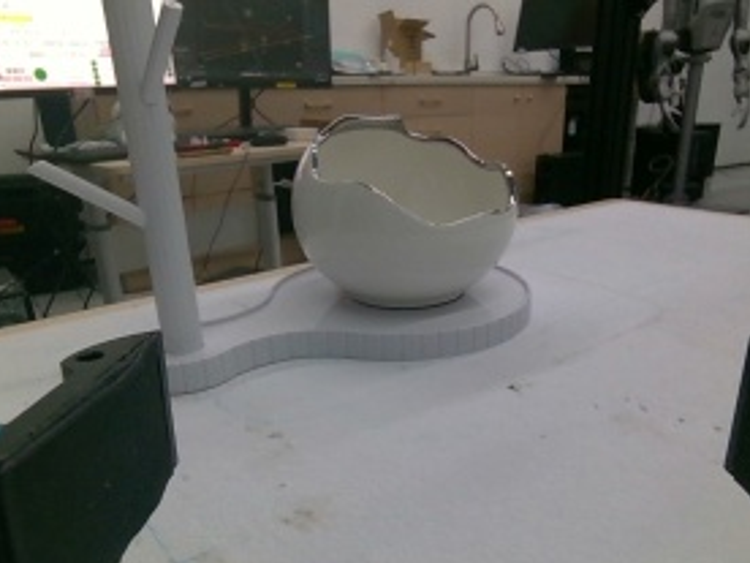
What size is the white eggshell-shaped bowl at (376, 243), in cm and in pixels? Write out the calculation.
Physical size ≈ 12.3 cm
Opposite edges: (298, 167), (493, 264)
Size in pixels = √((493 - 298)² + (264 - 167)²) = 218 px
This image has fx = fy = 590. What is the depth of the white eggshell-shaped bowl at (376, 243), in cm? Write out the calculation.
Depth = focal length × physical size / size in pixels = 590 × 12.3 / 218 = 33.3 cm
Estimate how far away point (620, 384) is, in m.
0.288
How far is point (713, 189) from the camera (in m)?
4.415
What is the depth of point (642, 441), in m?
0.242
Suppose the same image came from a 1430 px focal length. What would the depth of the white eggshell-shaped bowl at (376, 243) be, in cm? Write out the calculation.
Depth = focal length × physical size / size in pixels = 1430 × 12.3 / 218 = 80.7 cm
